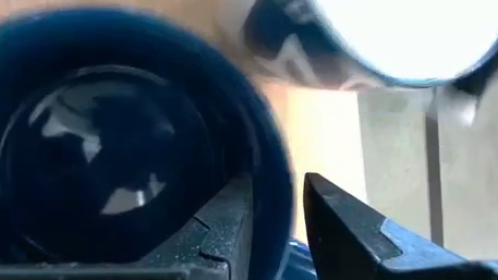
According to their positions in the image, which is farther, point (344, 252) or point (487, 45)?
point (487, 45)

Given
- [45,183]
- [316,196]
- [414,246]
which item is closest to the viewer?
[414,246]

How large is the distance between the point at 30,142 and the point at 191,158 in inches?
2.20

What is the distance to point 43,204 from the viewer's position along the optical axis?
12.6 cm

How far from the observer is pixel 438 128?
1549 millimetres

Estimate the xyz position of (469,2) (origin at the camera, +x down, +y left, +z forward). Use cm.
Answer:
(-3.9, -6.3, 9.9)

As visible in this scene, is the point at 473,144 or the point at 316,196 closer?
the point at 316,196

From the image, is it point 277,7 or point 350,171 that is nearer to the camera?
point 277,7

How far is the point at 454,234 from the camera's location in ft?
5.30

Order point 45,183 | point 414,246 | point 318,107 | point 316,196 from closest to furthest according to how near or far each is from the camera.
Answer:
point 414,246 → point 316,196 → point 45,183 → point 318,107

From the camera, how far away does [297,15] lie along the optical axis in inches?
3.54

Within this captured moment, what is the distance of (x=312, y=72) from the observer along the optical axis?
109mm

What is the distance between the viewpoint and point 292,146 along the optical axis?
0.691ft

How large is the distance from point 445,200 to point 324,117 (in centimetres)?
163.3

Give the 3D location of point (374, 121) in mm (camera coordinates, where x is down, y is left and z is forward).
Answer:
(-75, -507, 1419)

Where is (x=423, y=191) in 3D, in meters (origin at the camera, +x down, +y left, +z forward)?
(0.224, -0.765, 1.533)

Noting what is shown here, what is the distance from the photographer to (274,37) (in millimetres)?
106

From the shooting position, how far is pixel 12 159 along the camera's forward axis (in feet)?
0.40

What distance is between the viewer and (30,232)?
12.5cm

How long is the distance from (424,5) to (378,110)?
4.653 feet

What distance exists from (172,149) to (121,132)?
20 millimetres

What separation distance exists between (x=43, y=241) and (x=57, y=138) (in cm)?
3.7

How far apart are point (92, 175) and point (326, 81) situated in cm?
9.0
